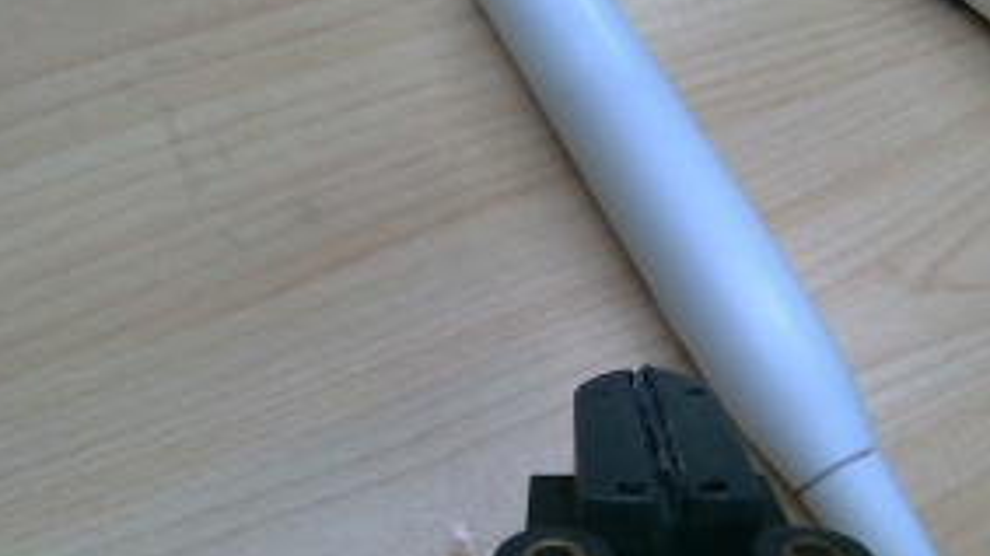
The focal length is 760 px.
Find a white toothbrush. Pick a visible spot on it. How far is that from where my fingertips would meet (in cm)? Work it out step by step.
Where the fingertips would meet: at (624, 442), depth ≈ 11.4 cm
White toothbrush: at (694, 201), depth ≈ 14.3 cm
Forward = object depth - fingertip depth = 14.3 - 11.4 = 2.9 cm
Right of the fingertips ≈ 1.6 cm
Down from the fingertips ≈ -4.3 cm
Straight-line distance = sqrt(forward^2 + right^2 + down^2) = sqrt(2.9^2 + 1.6^2 + (-4.3)^2) = 5.4 cm
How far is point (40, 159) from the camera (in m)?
0.160
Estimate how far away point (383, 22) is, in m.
0.183
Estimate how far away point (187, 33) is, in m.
0.177
